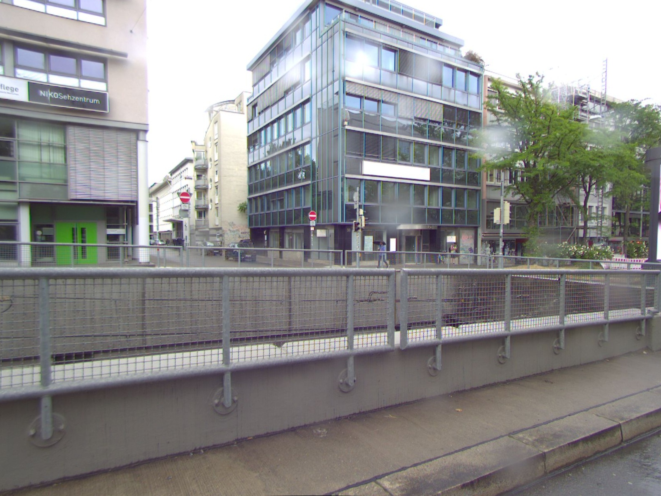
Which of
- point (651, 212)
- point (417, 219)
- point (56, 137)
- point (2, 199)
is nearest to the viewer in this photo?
point (651, 212)

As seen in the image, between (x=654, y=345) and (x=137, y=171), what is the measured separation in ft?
68.8

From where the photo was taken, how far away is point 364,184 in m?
32.6

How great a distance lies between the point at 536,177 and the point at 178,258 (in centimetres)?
2933

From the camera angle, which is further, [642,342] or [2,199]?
[2,199]

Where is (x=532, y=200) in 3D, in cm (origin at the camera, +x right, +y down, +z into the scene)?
(1495, -338, 3063)

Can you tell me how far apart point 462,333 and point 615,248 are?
36.0 meters

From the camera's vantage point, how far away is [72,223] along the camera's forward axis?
20.4 metres

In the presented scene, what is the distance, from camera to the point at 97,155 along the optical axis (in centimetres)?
1966

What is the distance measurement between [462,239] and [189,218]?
51096 mm

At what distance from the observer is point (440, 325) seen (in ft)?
50.1

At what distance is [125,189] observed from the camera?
20286mm

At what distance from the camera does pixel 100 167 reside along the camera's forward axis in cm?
1971

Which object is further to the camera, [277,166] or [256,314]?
[277,166]

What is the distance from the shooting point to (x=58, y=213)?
2007 centimetres

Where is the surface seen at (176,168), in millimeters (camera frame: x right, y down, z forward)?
(-30035, -14908, 78473)

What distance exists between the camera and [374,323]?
1369 cm

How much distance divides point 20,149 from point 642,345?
23.0 meters

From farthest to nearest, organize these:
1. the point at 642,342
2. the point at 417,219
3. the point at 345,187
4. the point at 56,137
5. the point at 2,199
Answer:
1. the point at 417,219
2. the point at 345,187
3. the point at 56,137
4. the point at 2,199
5. the point at 642,342

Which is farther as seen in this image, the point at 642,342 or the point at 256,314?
the point at 256,314

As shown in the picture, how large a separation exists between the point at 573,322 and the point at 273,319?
26.5 ft

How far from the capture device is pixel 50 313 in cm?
874

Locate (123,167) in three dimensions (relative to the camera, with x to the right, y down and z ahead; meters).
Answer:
(-10.41, -3.90, 20.16)
